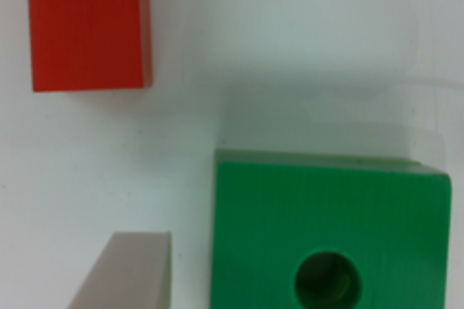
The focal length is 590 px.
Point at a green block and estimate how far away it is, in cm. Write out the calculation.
Location: (335, 240)
Edge pixels: (213, 237), (447, 244)
Apparent size = sqrt((447 - 213)**2 + (244 - 237)**2) = 234 px
True size ~ 6.0 cm
Depth = focal length * true size / apparent size = 590 * 6.0 / 234 = 15.1 cm
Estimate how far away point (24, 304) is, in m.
0.182
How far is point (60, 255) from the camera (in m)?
0.182
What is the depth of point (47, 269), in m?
0.182
